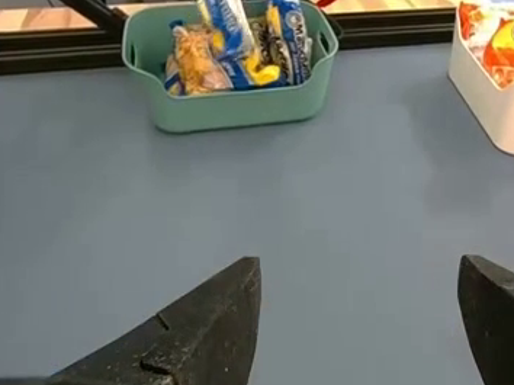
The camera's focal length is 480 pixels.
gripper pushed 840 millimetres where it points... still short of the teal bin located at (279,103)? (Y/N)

N.

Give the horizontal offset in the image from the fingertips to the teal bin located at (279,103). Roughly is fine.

Looks like 2 inches to the left.

